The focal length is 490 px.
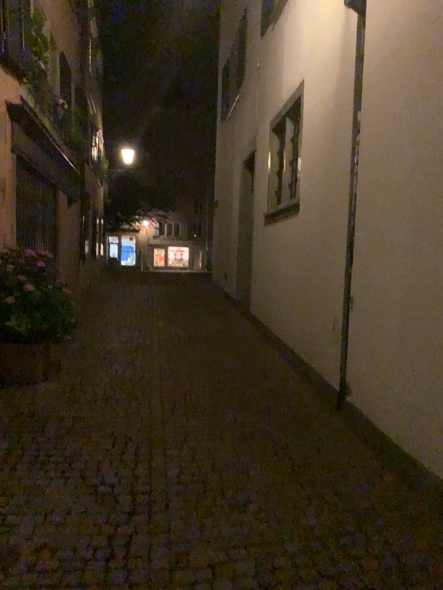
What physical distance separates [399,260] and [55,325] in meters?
3.26

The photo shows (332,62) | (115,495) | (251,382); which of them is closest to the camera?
(115,495)

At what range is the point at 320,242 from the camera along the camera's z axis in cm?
461

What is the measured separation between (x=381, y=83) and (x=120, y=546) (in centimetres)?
332

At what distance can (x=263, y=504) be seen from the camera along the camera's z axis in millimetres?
2758

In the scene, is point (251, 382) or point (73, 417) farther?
point (251, 382)

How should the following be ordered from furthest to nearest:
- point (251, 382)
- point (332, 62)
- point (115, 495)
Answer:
1. point (251, 382)
2. point (332, 62)
3. point (115, 495)

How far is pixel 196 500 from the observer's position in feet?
9.25

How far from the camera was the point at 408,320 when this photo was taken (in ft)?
9.89

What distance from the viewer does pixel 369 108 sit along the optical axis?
3.62m

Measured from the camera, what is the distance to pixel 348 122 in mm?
4035

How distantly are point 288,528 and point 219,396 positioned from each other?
6.59 ft

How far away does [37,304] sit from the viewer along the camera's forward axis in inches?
183

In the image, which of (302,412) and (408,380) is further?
(302,412)

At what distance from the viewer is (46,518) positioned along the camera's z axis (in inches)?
102

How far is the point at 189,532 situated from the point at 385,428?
1.49 meters

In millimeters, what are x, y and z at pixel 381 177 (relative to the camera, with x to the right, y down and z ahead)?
(1122, -779, 3445)

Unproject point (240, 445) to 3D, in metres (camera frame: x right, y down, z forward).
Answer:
(0.14, 1.13, 3.55)

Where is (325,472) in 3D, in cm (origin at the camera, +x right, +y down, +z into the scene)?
(67, 117, 312)

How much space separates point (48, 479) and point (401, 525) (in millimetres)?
2034

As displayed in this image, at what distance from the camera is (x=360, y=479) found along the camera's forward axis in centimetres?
302

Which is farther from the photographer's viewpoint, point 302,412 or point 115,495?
point 302,412

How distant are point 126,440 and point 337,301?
2.02 meters
